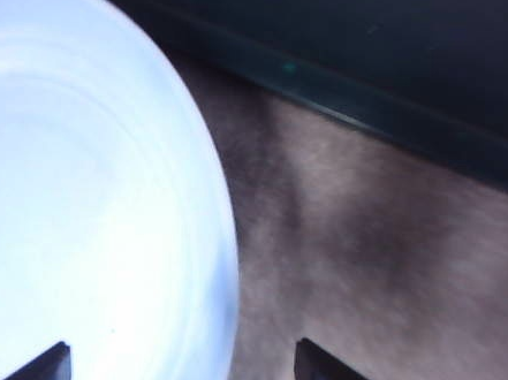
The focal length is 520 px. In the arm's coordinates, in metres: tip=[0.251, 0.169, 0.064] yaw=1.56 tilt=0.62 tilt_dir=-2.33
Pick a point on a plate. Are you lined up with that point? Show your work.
Plate: at (9, 188)
Spot straight below the gripper: (226, 340)
Gap right in the image ~ -0.089 m
Gap up in the image ~ 0.047 m
Image right, in the arm's axes = (cos(yaw), sin(yaw)) = (cos(1.56), sin(1.56)) = (0.011, 1.000)
Image up, in the arm's axes = (-sin(yaw), cos(yaw)) = (-1.000, 0.011)
Move = gap right * image right + gap up * image up = -0.089 * (0.011, 1.000) + 0.047 * (-1.000, 0.011) = (-0.048, -0.088) m
New position = tip + move = (0.251, 0.169) + (-0.048, -0.088) = (0.203, 0.081) m
Distance to move = sqrt((-0.048)**2 + (-0.088)**2) = 0.100 m
Lined up (within 0.02 m)? 0.100 >= 0.02, so no
